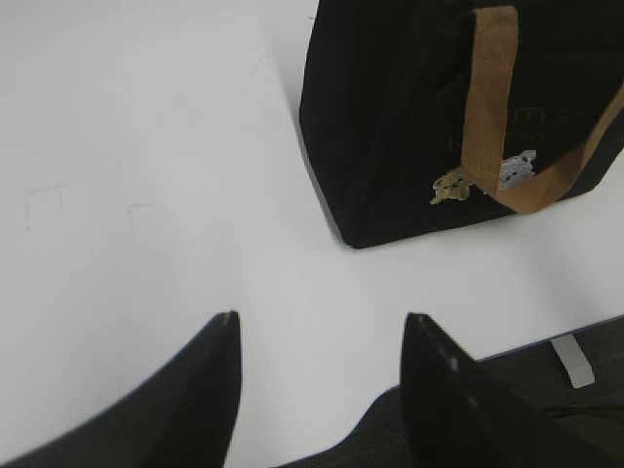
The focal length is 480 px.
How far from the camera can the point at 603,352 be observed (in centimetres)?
110.0

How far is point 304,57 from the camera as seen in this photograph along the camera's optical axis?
51.0cm

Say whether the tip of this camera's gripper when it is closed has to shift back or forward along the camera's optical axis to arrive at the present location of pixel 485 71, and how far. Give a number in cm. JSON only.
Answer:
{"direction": "forward", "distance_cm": 14.0}

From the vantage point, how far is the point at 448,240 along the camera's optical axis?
400 mm

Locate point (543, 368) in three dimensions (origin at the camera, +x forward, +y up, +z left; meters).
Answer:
(1.080, -0.330, -0.512)

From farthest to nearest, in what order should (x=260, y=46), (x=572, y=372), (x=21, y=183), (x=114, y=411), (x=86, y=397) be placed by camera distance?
1. (x=572, y=372)
2. (x=260, y=46)
3. (x=21, y=183)
4. (x=86, y=397)
5. (x=114, y=411)

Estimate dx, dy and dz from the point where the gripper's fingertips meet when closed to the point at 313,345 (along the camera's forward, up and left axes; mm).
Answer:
(229, -59, 3)

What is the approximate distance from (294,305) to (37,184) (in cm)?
24.5

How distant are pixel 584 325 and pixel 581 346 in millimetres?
874

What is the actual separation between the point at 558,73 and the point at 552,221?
0.560 ft

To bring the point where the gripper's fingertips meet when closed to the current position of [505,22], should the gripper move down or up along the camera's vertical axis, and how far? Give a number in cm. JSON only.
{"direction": "up", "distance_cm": 13.3}

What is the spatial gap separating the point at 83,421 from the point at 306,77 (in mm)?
303

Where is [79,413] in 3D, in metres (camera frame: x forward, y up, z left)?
(0.320, -0.128, 0.156)

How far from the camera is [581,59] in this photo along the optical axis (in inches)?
11.01

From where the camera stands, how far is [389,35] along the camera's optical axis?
10.60 inches

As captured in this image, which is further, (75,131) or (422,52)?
(75,131)

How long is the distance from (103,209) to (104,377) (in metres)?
0.140

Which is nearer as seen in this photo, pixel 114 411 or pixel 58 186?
pixel 114 411

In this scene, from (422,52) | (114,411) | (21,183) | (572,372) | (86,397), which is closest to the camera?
(114,411)

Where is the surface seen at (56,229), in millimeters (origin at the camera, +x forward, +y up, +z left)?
(389, -7, 209)

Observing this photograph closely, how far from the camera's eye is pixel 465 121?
285mm

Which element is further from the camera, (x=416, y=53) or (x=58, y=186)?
(x=58, y=186)

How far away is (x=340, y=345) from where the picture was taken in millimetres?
350

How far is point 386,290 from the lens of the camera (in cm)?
37.4

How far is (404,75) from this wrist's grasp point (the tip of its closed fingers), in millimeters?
189

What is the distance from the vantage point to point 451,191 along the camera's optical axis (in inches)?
13.52

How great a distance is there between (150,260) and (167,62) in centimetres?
22.5
